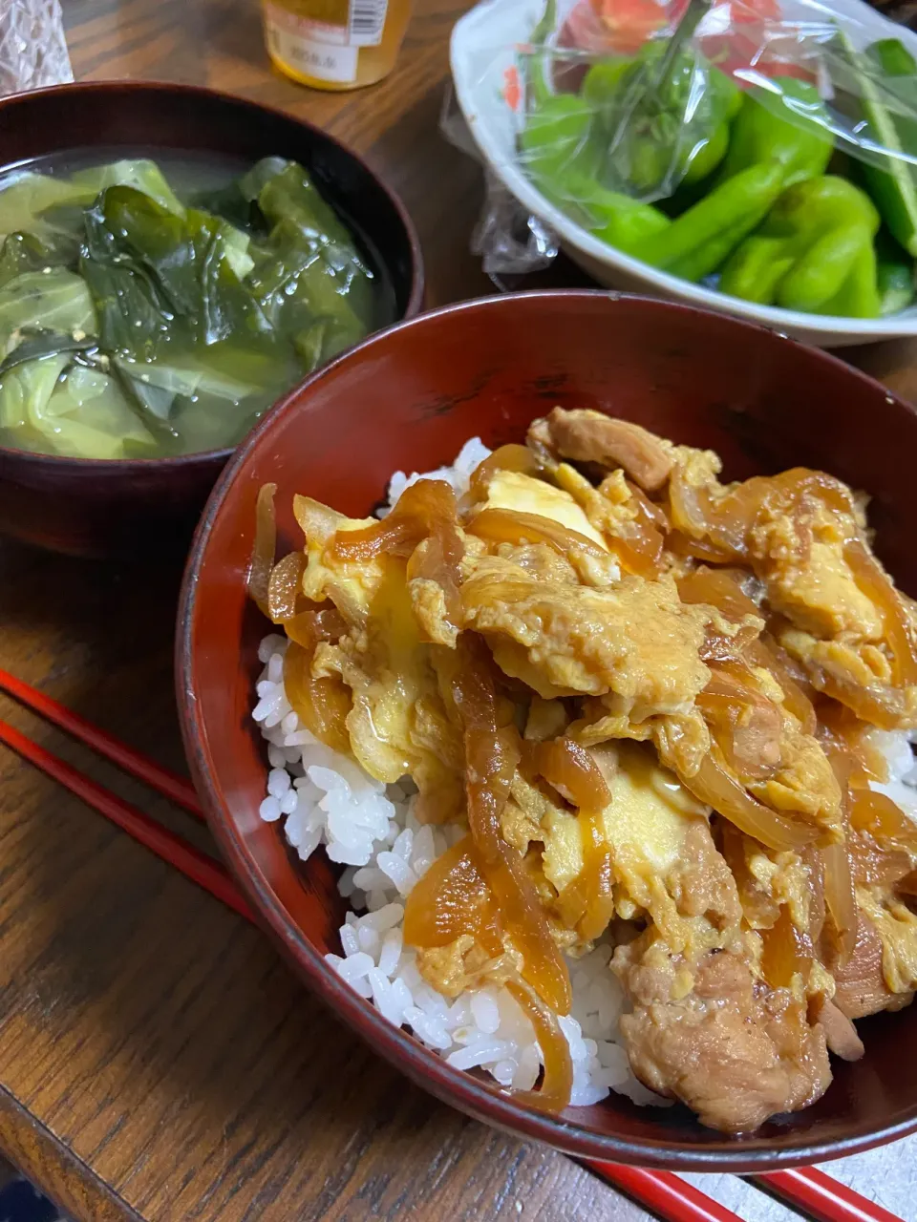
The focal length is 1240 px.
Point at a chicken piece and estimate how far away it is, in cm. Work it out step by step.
Location: (592, 638)
Edges: (462, 603), (707, 670)
Apparent span = sqrt((707 - 462)^2 + (670 - 603)^2) = 254 px
Real span: about 3.8 cm
Depth = focal length * real span / apparent span = 1240 * 3.8 / 254 = 18.6 cm
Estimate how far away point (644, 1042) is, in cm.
19.0
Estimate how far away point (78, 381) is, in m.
0.264
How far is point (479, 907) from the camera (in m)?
0.202
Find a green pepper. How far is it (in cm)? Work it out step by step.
Location: (812, 252)
Edges: (724, 292), (878, 219)
Apparent span = sqrt((878 - 724)^2 + (292 - 219)^2) = 170 px
Real span: about 4.4 cm
Depth = focal length * real span / apparent span = 1240 * 4.4 / 170 = 32.1 cm
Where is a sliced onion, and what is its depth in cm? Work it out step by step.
Location: (485, 825)
Edges: (459, 638), (551, 1008)
Apparent span = sqrt((551 - 459)^2 + (1008 - 638)^2) = 381 px
Real span: about 6.2 cm
Depth = focal length * real span / apparent span = 1240 * 6.2 / 381 = 20.2 cm
